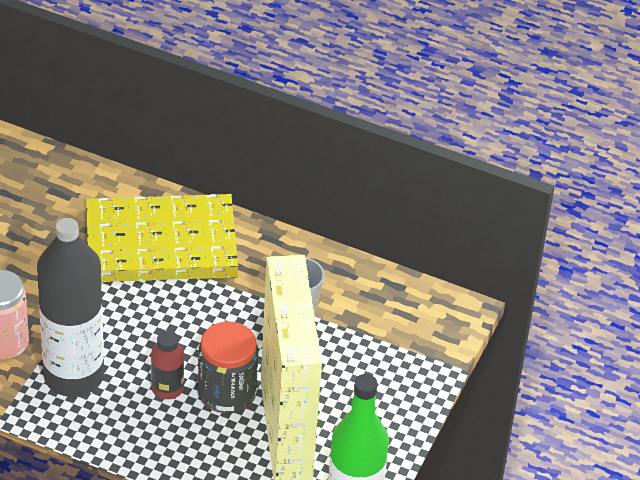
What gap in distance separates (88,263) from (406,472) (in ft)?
1.773

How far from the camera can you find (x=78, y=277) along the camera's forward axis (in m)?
3.069

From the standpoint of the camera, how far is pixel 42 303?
3122 millimetres

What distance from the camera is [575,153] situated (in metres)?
5.018

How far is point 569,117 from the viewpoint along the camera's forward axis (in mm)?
5099

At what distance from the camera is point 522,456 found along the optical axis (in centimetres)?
441.3

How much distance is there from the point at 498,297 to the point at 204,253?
0.504 meters

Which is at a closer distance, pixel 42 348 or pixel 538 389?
pixel 42 348

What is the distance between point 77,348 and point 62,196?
42.3cm

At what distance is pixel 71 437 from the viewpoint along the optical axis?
3187 millimetres

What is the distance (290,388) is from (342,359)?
13.39 inches

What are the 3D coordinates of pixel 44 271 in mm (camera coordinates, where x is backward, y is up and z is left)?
(-3077, -43, 379)

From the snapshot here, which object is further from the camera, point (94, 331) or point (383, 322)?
point (383, 322)

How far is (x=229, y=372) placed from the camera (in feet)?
10.369

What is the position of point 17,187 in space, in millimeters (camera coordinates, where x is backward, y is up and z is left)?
(-3527, 83, 477)

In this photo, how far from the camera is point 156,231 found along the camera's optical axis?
344.2 cm

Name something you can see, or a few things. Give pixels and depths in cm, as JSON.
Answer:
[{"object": "box", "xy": [290, 368], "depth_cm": 295.2}]

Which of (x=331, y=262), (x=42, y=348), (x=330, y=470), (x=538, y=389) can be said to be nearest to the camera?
(x=330, y=470)
